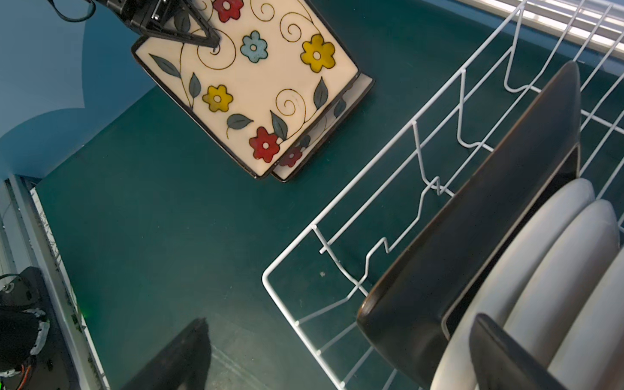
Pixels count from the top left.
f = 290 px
What is the Euclidean distance between the square plate @ x=476, y=243 and point x=305, y=173?
=> 0.293 m.
For the log: distance between point x=236, y=344 and point x=602, y=283?
=> 0.349 m.
From point x=343, y=146, how far is point x=570, y=318?
=> 0.317 m.
Say the depth of point x=408, y=98.
=> 0.422 m.
Please report the distance between the lens and point x=419, y=278.
=> 0.147 m.
Range to point x=343, y=146?
=> 0.422 m.
